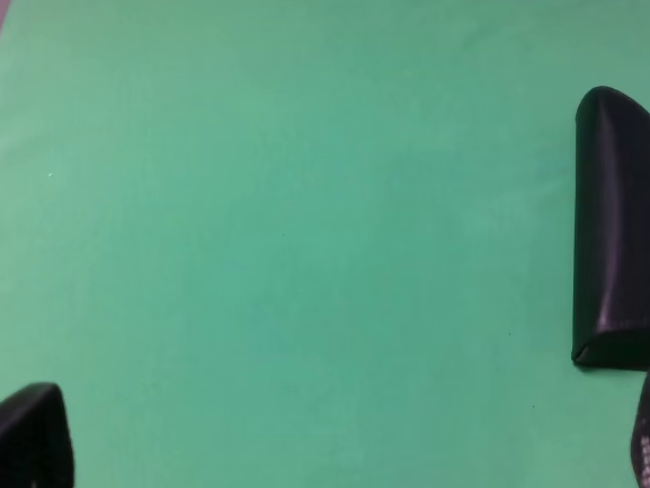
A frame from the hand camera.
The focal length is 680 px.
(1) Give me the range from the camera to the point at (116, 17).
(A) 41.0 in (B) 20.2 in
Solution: (B)
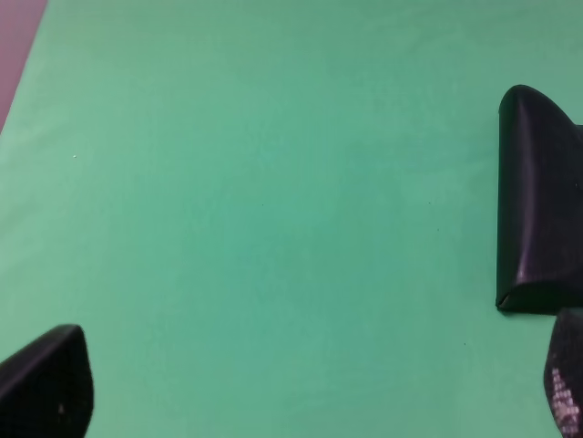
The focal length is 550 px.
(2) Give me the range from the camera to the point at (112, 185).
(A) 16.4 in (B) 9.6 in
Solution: (A)
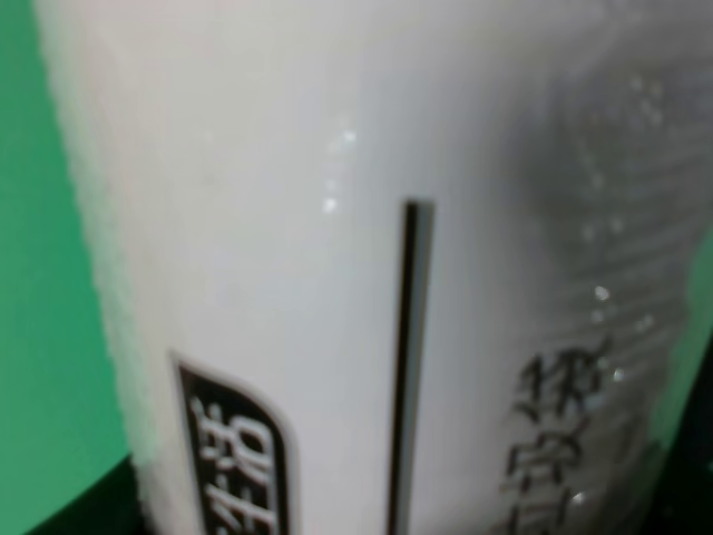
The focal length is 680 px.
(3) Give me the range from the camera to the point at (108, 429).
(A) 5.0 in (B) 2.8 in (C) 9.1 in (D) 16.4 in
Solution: (C)
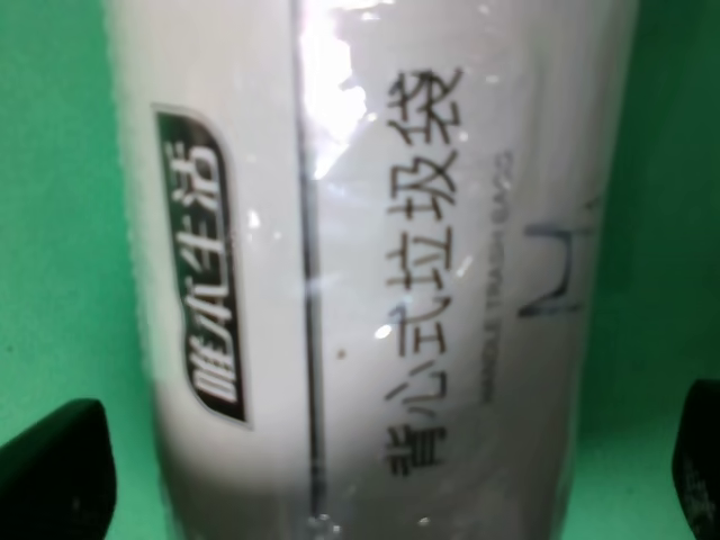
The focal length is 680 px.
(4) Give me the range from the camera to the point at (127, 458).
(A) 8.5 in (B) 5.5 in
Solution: (B)
